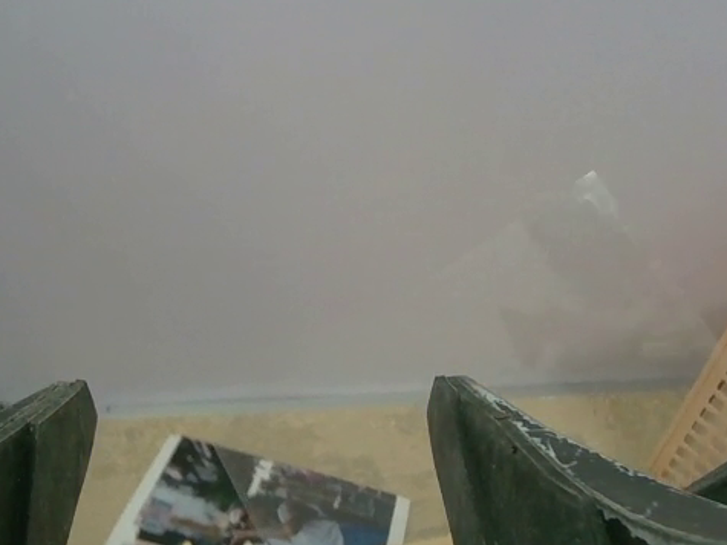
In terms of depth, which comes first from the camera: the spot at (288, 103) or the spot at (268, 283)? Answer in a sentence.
Comparing the spot at (288, 103) and the spot at (268, 283), the smaller distance from the camera belongs to the spot at (288, 103).
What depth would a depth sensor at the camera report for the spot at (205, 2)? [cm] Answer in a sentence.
The camera sees the spot at (205, 2) at a depth of 56.1cm.
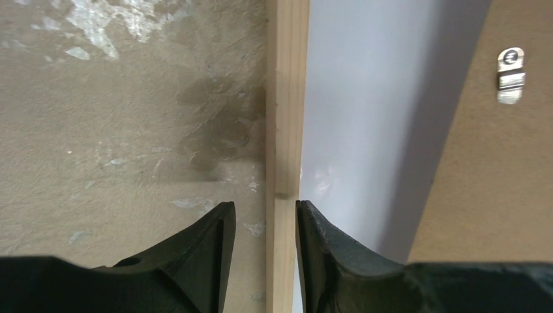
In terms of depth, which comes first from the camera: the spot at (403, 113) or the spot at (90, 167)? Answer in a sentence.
Comparing the spot at (403, 113) and the spot at (90, 167), the smaller distance from the camera belongs to the spot at (90, 167).
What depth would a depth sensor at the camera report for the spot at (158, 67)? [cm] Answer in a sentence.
The camera sees the spot at (158, 67) at a depth of 13.1cm.
